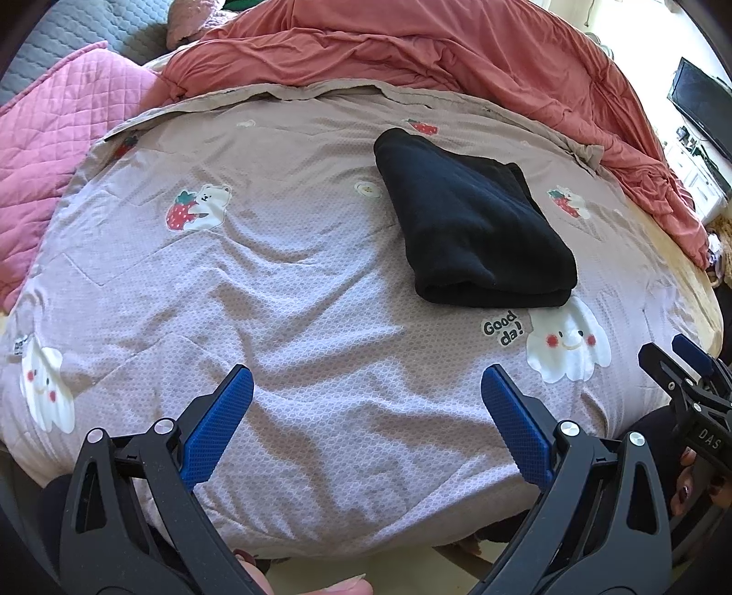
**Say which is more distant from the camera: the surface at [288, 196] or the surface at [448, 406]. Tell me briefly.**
That's the surface at [288, 196].

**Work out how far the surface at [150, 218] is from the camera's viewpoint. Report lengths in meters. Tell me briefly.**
The depth is 0.272 meters.

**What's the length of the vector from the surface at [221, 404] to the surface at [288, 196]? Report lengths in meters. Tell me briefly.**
Approximately 0.278 meters.

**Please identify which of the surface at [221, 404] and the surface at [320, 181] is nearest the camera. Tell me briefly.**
The surface at [221, 404].

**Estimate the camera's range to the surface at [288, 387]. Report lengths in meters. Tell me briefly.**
The depth is 0.191 meters.

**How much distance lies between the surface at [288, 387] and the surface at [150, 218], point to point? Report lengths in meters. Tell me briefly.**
My estimate is 0.283 meters.

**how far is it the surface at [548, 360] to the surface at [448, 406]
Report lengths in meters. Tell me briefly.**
Best guess: 0.122 meters.

